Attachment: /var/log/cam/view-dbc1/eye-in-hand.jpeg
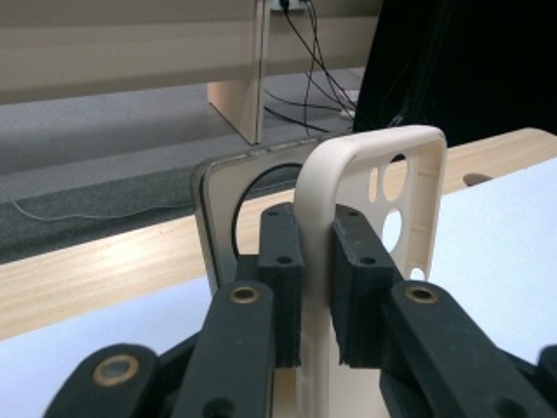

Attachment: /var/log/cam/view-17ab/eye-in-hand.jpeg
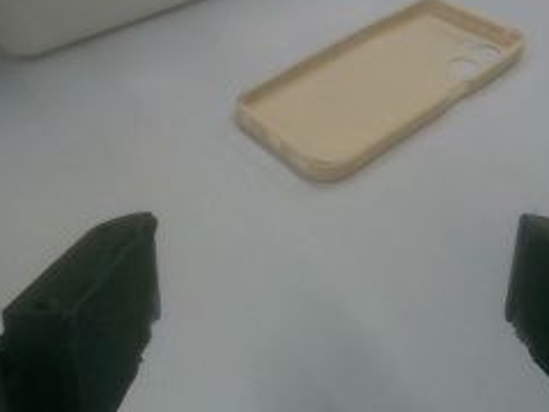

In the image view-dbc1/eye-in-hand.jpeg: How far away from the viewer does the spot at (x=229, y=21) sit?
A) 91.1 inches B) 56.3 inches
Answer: B
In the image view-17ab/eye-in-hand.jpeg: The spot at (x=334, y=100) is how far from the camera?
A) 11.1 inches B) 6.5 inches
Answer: A
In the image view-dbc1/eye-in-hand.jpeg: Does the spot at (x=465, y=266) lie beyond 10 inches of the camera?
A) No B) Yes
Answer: B
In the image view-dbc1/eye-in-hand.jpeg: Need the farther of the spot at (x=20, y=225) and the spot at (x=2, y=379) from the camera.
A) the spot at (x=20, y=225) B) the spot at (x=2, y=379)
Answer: A
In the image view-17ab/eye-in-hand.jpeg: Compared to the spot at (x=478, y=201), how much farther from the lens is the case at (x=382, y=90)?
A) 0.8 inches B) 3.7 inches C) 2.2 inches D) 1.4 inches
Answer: C
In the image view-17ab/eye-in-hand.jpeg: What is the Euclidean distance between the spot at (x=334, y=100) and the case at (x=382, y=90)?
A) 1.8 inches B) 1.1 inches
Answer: B
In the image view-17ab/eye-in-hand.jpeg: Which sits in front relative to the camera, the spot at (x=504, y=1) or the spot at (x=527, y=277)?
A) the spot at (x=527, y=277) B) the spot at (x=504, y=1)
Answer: A
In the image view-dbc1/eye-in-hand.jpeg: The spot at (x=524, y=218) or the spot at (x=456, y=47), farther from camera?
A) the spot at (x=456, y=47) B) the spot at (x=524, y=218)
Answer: A
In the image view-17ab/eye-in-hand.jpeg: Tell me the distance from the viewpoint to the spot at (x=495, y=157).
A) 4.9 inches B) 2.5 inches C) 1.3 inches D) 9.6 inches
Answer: D
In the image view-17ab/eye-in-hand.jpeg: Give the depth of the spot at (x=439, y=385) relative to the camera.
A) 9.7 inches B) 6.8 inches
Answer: B
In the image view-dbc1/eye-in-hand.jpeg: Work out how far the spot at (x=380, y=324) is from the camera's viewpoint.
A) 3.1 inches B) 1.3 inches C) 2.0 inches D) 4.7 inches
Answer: A
